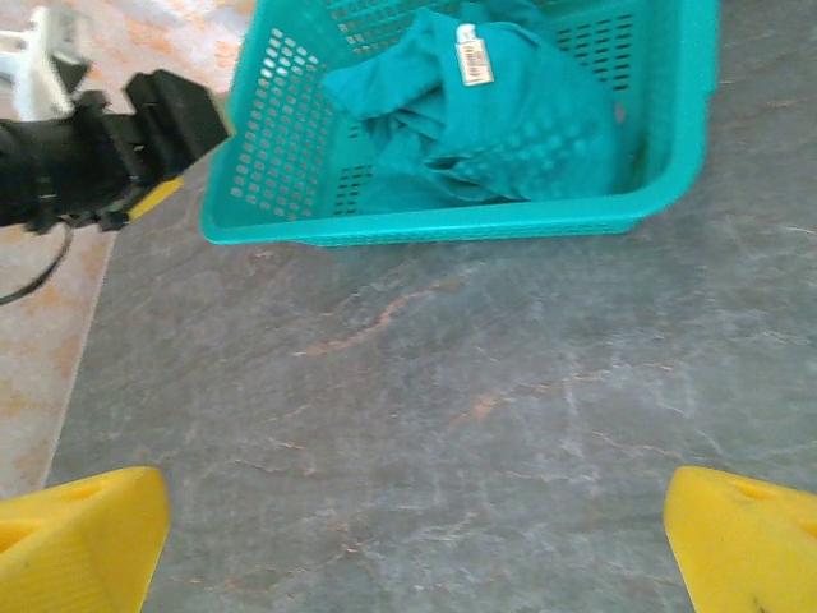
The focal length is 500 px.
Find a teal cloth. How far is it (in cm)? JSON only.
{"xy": [531, 134], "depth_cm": 30.0}
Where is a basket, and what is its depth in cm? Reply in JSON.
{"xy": [287, 179], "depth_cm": 45.0}
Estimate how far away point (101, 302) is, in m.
0.632
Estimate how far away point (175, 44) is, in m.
0.552
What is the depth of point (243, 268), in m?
0.514
